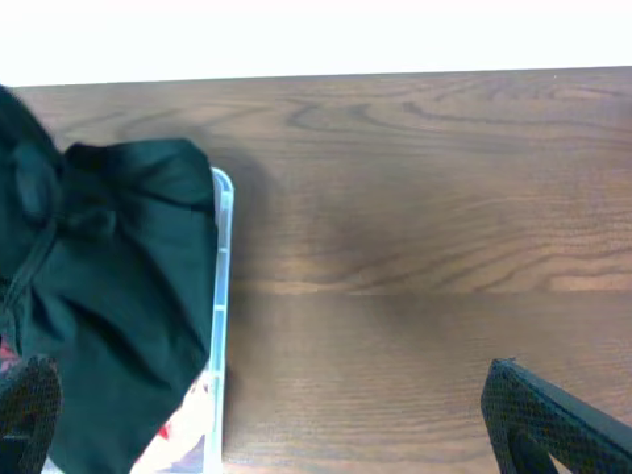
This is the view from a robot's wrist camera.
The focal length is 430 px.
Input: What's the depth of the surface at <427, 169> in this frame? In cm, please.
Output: 56.6
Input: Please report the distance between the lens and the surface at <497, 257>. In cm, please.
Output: 51.1
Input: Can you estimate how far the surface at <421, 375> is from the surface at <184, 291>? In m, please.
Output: 0.259
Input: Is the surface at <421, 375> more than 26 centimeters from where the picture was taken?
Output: yes
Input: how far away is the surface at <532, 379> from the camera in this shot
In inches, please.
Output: 3.4
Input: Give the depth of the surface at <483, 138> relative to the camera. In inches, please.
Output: 23.4
